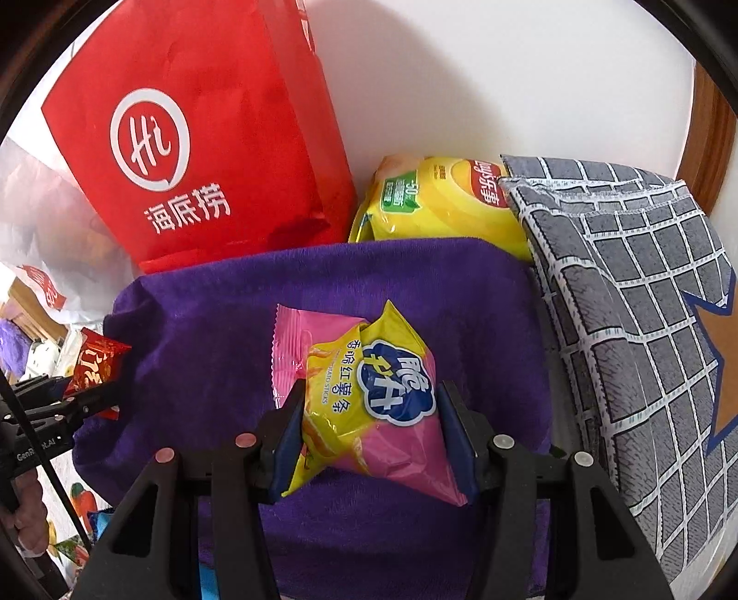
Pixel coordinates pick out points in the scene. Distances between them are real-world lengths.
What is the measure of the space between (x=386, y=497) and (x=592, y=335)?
0.419ft

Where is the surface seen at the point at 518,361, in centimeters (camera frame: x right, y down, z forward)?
(7.1, 2.3, 12.7)

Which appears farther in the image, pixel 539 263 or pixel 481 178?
pixel 481 178

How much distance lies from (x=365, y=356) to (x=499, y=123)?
25.9cm

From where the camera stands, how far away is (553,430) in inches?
5.17

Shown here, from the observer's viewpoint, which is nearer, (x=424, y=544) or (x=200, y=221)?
(x=424, y=544)

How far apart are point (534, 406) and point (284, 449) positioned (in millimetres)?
105

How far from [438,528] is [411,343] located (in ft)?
0.32

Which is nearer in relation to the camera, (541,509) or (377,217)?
(541,509)

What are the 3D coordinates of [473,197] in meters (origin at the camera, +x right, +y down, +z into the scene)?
(0.075, -0.088, 0.194)

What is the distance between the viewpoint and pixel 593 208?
0.533 feet

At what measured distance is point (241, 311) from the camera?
0.21 metres

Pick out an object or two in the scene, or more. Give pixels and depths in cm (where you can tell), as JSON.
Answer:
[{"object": "red paper bag", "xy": [199, 134], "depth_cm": 12.1}, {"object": "red snack packet", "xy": [95, 369]}, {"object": "grey checked cloth", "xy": [646, 296]}, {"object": "pink-and-yellow snack packet", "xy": [369, 397], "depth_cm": 9.5}, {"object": "purple towel", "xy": [208, 314], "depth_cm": 21.5}, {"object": "yellow chip bag", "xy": [438, 203], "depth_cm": 19.3}]

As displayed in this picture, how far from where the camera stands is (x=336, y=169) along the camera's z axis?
199mm

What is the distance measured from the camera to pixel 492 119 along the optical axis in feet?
0.69

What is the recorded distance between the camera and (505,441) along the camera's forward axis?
0.07 meters

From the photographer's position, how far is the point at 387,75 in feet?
0.61

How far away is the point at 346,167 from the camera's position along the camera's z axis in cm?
23.4
